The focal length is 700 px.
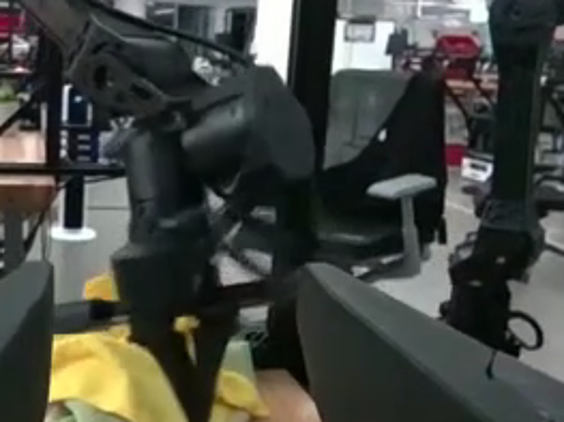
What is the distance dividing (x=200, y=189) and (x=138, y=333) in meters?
0.109

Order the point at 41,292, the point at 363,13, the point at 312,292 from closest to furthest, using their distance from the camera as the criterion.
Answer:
the point at 41,292 → the point at 312,292 → the point at 363,13

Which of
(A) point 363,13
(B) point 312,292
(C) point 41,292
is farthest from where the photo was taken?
(A) point 363,13

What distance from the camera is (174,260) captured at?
0.462m

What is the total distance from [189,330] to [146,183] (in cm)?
10.8

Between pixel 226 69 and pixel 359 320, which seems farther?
pixel 226 69

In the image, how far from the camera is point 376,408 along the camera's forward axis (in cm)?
8.6

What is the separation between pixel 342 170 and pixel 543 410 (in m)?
2.345

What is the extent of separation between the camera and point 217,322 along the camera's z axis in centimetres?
48.5

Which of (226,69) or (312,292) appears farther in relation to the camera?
(226,69)

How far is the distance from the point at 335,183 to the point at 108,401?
1.925 metres

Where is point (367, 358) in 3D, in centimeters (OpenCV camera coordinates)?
(1.0, 1.8, 8.8)

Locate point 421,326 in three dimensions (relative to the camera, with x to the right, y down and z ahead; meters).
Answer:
(0.016, 0.014, 0.088)

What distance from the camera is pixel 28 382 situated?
0.083 m

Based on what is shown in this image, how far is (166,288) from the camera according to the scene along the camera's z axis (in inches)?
18.32

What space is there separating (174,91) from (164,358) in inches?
7.37

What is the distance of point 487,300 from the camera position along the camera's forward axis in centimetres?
85.6

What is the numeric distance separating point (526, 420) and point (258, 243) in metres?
0.413

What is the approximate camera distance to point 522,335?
55.56 inches

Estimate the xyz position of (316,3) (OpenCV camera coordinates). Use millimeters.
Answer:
(32, -207, 706)

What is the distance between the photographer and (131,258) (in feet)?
1.527

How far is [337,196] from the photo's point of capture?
7.908ft
